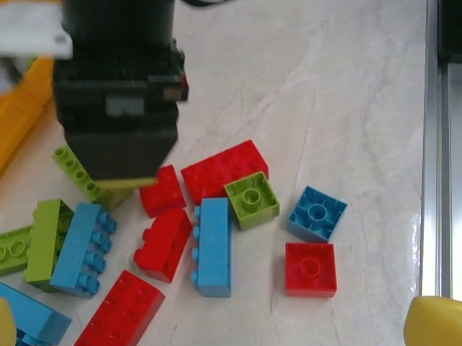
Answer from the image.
Which way does the blue lego at pixel (x=81, y=264) travel if it's shoved inward, toward the photo's middle, right or left?
Right.

If the picture were mirrored horizontally, on which side of the blue lego at pixel (x=81, y=264) would the blue brick at pixel (x=212, y=254) show up, left or right?
Left.

